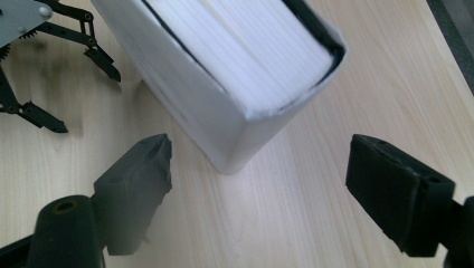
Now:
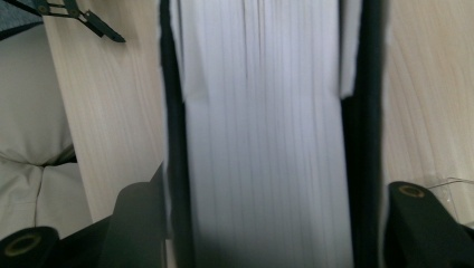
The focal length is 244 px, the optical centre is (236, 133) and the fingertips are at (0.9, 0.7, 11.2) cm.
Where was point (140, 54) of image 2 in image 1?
[81, 139]
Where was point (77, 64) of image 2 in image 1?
[9, 150]
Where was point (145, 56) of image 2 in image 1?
[86, 140]
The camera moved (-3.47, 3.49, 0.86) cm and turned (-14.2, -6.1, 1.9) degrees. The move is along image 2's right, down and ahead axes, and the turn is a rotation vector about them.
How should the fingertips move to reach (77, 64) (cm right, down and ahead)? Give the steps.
In image 1: (9, 150)
Lens distortion: small
Corrected for the turn = (9, 150) rotated by (14.2, 6.1, -1.9) degrees = (51, 97)
Parallax in y = 97 − 64 = 33 px
Pixels from centre = 97 − 133 = -36 px
Depth = (focal length × move down − pixels from centre × move ahead) ÷ parallax = (244 × 3.49 − (-36) × 0.86) ÷ 33 = (851.56 − (-30.96)) ÷ 33 = 882.52 ÷ 33 = 26.7 cm
Right of the camera ≈ -17.6 cm
Down from the camera ≈ -7.7 cm
Offset = (right, down, depth) − fingertips = (-17.6, -7.7, 26.7) − (0.9, 0.7, 11.2) = (-18.5, -8.4, 15.5) cm
Between the fingers? no
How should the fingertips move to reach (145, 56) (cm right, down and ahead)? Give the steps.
In image 1: (86, 140)
Lens distortion: small
Corrected for the turn = (86, 140) rotated by (14.2, 6.1, -1.9) degrees = (116, 84)
Parallax in x = 116 − 145 = -29 px
Pixels from centre = 116 − 236 = -120 px
Depth = (focal length × move right − pixels from centre × move ahead) ÷ parallax = (244 × (-3.47) − (-120) × 0.86) ÷ (-29) = (-846.68 − (-103.2)) ÷ (-29) = -743.48 ÷ (-29) = 25.6 cm
Right of the camera = (x − centre x) × depth ÷ focal length = (145 − 236) × 25.6 ÷ 244 = -9.5 cm
Down from the camera = (y − centre y) × depth ÷ focal length = (56 − 133) × 25.6 ÷ 244 = -8.1 cm
Offset = (right, down, depth) − fingertips = (-9.5, -8.1, 25.6) − (0.9, 0.7, 11.2) = (-10.4, -8.8, 14.4) cm
Between the fingers? no
